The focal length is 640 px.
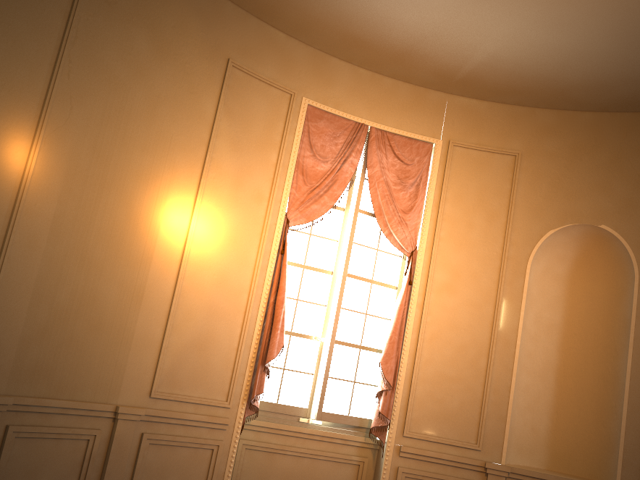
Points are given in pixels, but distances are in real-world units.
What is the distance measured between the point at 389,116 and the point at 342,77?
1.88 feet

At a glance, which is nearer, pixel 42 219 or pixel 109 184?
pixel 42 219

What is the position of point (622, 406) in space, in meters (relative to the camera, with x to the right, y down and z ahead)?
(2.59, 1.42, 5.35)

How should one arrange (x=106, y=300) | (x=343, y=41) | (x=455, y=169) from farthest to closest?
1. (x=455, y=169)
2. (x=343, y=41)
3. (x=106, y=300)

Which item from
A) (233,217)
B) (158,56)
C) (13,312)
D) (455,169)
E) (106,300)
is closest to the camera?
(13,312)

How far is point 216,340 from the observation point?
5.24 meters

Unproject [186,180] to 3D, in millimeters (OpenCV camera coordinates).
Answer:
(-1056, -469, 5145)

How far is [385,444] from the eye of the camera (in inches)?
226

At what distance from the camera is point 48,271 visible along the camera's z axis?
428 centimetres

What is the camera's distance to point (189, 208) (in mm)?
5157

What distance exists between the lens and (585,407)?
5.81 m

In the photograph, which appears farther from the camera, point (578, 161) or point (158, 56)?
point (578, 161)

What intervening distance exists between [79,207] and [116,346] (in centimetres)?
104

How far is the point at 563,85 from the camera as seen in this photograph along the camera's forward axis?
5.72 meters

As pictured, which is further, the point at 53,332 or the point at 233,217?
the point at 233,217

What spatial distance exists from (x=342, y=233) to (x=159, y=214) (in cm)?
181

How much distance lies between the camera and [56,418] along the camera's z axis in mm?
4356

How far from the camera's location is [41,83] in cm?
415

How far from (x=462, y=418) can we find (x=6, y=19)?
15.1 ft

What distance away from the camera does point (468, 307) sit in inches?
231

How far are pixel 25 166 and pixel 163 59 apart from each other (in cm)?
145

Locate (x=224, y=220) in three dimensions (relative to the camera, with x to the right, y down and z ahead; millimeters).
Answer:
(-786, -161, 5354)

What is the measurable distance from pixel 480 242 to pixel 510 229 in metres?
0.30
